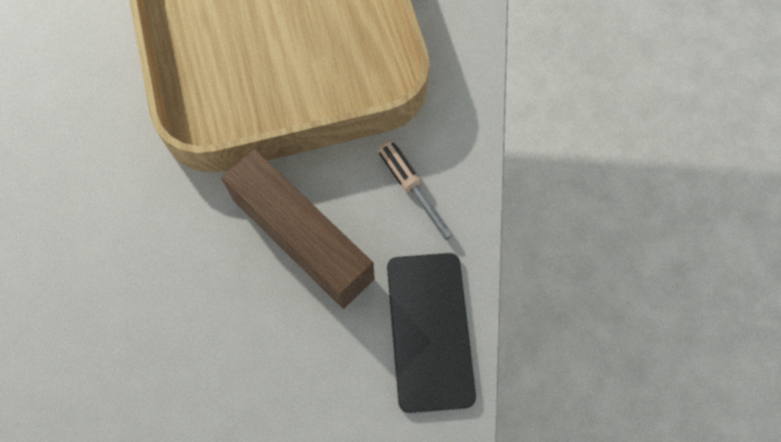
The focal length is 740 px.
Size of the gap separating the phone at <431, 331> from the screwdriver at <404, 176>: 1.3 cm
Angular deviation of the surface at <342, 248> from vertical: 90°
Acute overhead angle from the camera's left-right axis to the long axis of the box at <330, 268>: 45°
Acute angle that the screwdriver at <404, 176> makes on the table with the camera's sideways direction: 58°
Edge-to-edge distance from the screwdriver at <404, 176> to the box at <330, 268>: 7.8 cm
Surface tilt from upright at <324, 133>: 0°
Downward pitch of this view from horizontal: 70°
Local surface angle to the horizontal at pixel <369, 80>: 0°
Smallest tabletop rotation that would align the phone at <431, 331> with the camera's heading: 5°
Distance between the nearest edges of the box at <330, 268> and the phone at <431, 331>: 1.3 cm
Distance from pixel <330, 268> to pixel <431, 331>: 11.7 cm
